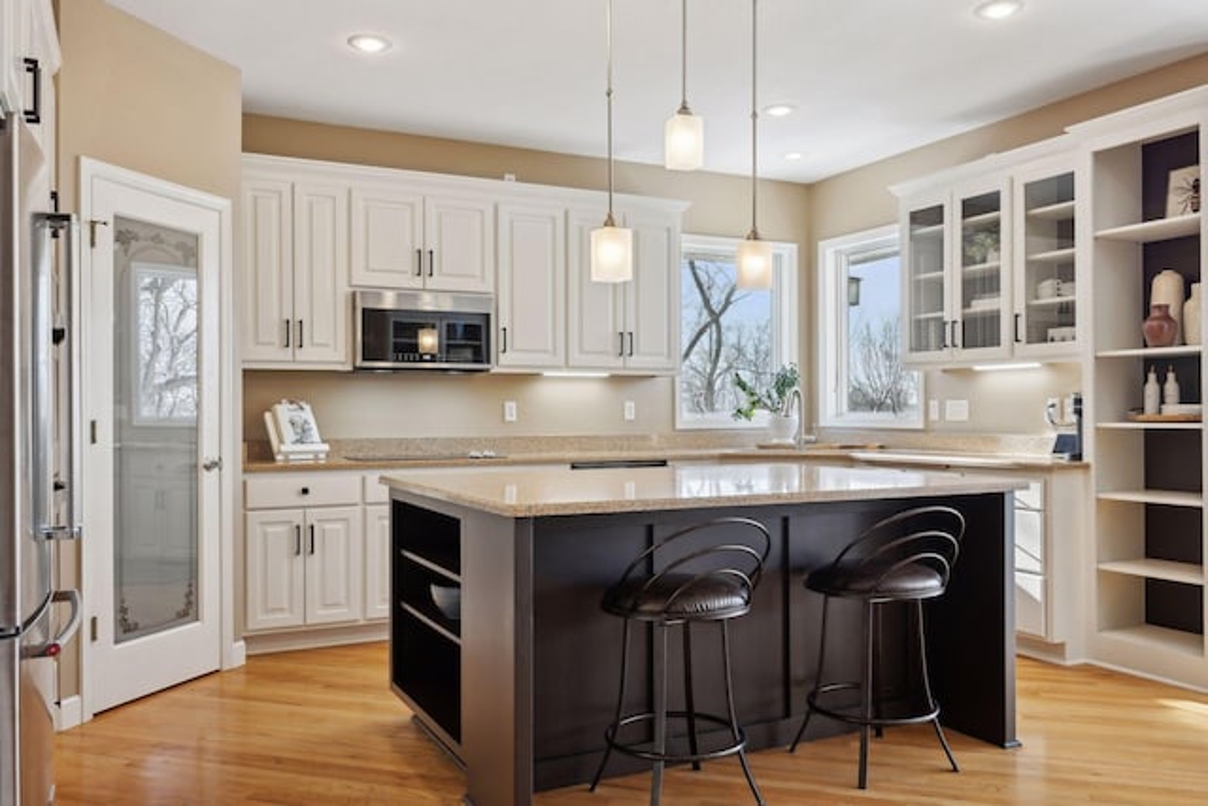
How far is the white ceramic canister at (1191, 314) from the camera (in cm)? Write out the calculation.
Edges: (1192, 282), (1192, 345)
True size: about 26.8 cm
Apparent size = 345 - 282 = 63 px
Focal length: about 970 px
Depth = focal length * true size / apparent size = 970 * 26.8 / 63 = 412.6 cm
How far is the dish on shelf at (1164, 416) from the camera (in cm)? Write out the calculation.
Edges: (1129, 419), (1202, 414)
True size: about 31.5 cm
Apparent size = sqrt((1202 - 1129)^2 + (419 - 414)^2) = 73 px
Depth = focal length * true size / apparent size = 970 * 31.5 / 73 = 418.6 cm
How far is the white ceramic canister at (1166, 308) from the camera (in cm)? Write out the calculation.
Edges: (1166, 269), (1161, 347)
True size: about 34.4 cm
Apparent size = sqrt((1166 - 1161)^2 + (347 - 269)^2) = 78 px
Depth = focal length * true size / apparent size = 970 * 34.4 / 78 = 427.8 cm
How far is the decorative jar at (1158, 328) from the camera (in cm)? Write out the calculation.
Edges: (1160, 303), (1160, 347)
True size: about 19.2 cm
Apparent size = 347 - 303 = 44 px
Depth = focal length * true size / apparent size = 970 * 19.2 / 44 = 423.3 cm
